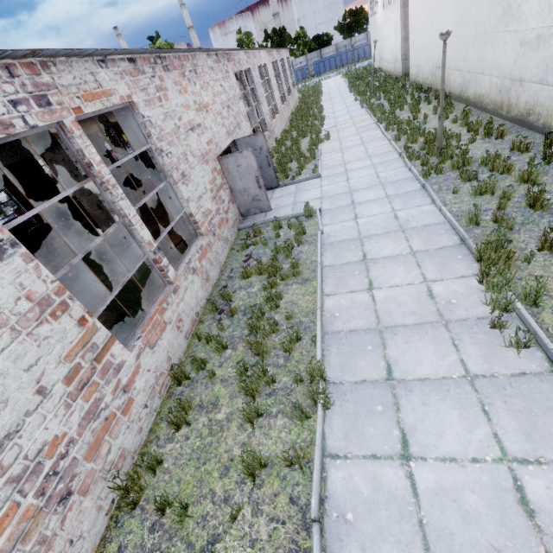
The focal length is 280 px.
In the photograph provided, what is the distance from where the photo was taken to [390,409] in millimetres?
3752

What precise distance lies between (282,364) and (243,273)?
285 centimetres

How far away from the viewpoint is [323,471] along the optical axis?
343 centimetres

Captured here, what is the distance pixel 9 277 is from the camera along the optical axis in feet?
10.0

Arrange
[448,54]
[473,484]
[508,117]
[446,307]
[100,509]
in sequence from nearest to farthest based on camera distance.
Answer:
1. [473,484]
2. [100,509]
3. [446,307]
4. [508,117]
5. [448,54]

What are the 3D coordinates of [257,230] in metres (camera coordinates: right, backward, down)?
(-0.58, -8.69, -1.45)

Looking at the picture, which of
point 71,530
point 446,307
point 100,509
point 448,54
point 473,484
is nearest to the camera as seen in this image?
point 473,484

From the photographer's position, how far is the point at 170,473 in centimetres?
395

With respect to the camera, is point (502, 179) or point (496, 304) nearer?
point (496, 304)

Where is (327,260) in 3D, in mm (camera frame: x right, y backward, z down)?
(1235, -6758, -391)

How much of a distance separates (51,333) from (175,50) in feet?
24.3

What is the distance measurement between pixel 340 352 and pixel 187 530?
3.11 meters

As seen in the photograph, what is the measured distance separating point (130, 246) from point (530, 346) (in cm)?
975

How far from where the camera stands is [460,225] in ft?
20.6

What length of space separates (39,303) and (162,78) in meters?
6.01

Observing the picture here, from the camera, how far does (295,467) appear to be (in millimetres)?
3551

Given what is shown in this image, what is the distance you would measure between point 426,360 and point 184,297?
4.75 m

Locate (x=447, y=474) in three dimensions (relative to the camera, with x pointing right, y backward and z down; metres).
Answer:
(1.89, -3.06, 2.20)

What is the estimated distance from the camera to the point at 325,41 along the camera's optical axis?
55406 mm

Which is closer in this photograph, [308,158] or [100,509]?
[100,509]

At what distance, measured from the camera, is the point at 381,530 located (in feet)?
9.45

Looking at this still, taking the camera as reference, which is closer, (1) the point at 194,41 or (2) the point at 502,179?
(2) the point at 502,179

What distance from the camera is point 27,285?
3221mm
